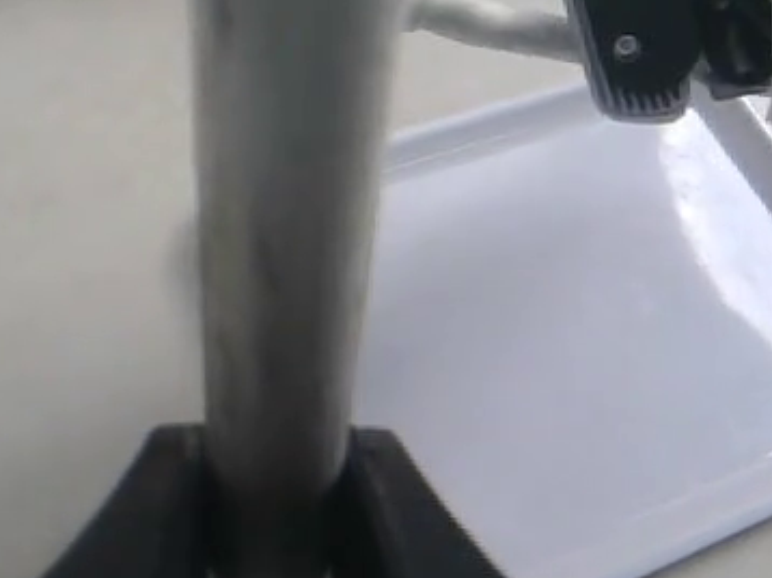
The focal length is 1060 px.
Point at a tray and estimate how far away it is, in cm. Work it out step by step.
Location: (632, 346)
Edges: (514, 101), (719, 541)
Apparent size = √((719 - 514)² + (541 - 101)²) = 485 px
Physical size ≈ 19.6 cm
Distance = focal length · physical size / apparent size = 1060 · 19.6 / 485 = 42.8 cm
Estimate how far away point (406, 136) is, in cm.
45.6
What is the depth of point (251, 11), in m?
0.068
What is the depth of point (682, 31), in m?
0.283
